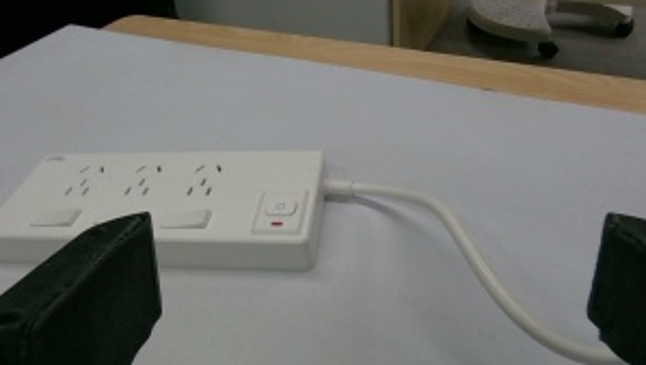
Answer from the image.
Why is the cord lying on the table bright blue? The cord isn't blue; it's white.
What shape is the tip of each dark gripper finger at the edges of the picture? Blocky and angular
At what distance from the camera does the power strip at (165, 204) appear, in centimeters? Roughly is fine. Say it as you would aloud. thirty centimetres
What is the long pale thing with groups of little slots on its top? It's a power strip with several sockets.
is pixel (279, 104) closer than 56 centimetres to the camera yes
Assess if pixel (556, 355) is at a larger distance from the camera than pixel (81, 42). no
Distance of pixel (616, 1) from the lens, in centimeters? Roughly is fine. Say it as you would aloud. one hundred twenty-seven centimetres
